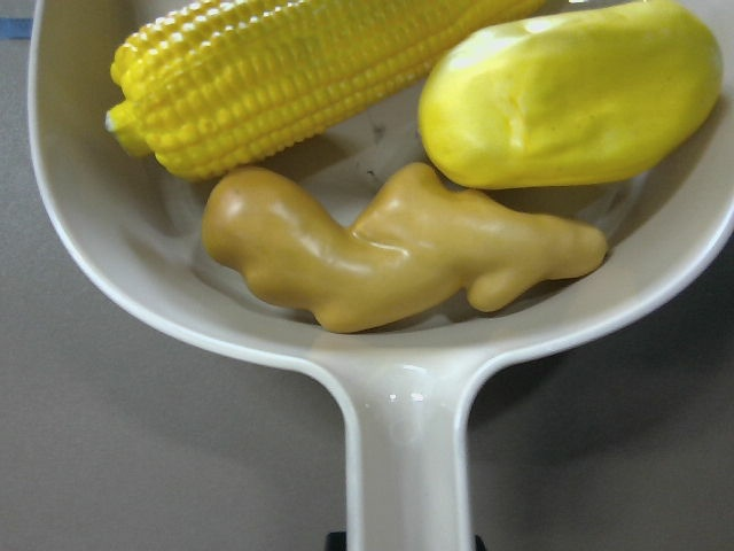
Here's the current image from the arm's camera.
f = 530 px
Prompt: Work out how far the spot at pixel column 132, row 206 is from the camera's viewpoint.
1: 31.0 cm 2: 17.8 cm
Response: 2

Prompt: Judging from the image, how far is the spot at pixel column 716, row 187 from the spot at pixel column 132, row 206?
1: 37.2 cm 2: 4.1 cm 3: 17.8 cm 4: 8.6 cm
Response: 3

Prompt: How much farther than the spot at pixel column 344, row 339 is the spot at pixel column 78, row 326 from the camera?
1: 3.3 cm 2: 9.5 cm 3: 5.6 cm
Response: 1

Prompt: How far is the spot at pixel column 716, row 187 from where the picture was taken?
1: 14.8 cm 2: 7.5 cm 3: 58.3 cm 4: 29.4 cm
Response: 1

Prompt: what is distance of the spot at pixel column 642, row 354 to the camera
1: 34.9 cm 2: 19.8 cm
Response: 2

